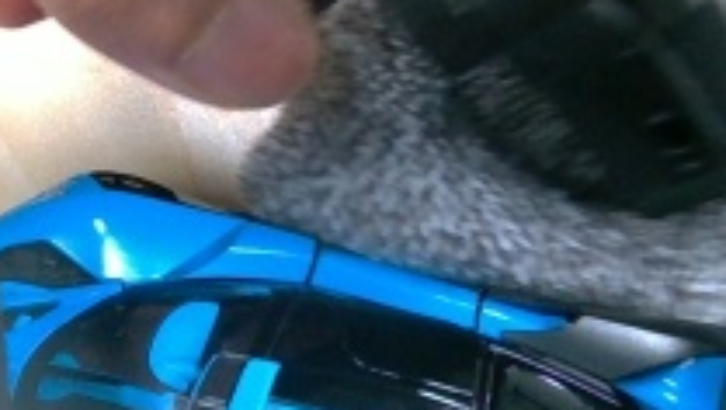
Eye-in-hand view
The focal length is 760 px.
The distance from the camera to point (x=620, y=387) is 9.7 centimeters.
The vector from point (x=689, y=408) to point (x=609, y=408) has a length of 1.1 centimeters.
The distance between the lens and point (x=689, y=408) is 9.7 centimeters.
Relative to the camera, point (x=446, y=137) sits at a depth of 11.3 centimeters.
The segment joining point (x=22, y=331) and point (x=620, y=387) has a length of 7.9 centimeters.
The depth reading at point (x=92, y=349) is 9.8 centimeters.
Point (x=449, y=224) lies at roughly 11.0 centimeters from the camera.
